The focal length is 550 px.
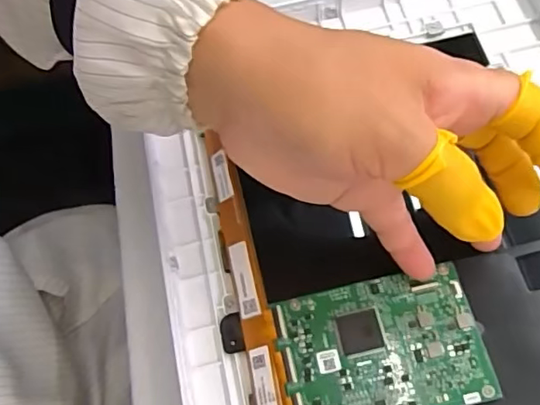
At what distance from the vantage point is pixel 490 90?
0.203m

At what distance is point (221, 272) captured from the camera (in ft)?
0.948

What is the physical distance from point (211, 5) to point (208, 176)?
0.132m

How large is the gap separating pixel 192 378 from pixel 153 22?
159mm

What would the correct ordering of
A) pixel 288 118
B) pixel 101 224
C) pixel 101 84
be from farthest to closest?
pixel 101 224 → pixel 101 84 → pixel 288 118

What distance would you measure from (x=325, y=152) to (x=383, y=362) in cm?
11.5

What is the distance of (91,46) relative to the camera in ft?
0.672

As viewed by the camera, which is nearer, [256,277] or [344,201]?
[344,201]

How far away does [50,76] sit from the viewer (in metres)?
1.327

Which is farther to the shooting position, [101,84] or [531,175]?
[531,175]

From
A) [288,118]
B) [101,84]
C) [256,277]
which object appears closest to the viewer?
[288,118]

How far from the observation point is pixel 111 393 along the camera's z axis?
433mm

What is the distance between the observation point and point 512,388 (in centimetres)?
23.8

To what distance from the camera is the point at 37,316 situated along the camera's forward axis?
379mm

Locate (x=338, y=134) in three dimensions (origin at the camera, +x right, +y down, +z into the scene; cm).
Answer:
(2.3, -2.1, 18.0)

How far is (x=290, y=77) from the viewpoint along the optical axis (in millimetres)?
185

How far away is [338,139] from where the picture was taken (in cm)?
18.0

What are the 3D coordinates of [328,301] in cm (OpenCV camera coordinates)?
(2.9, 4.9, 26.6)

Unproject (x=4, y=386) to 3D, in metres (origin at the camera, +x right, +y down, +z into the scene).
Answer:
(-0.158, 0.110, 0.325)

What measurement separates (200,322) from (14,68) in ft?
3.961

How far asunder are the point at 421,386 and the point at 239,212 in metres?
0.129

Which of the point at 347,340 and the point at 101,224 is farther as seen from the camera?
the point at 101,224

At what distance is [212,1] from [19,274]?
26.8cm
